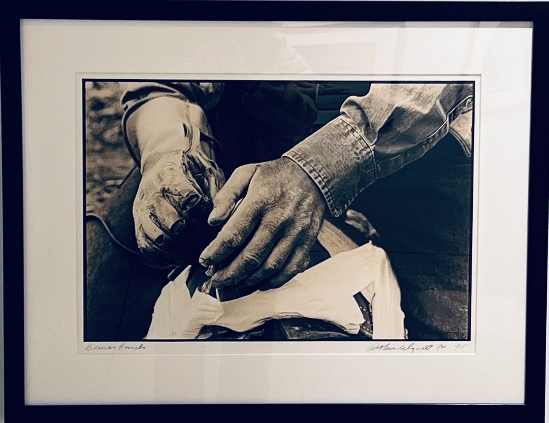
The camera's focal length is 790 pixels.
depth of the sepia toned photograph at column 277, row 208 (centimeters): 73
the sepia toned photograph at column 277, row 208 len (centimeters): 35
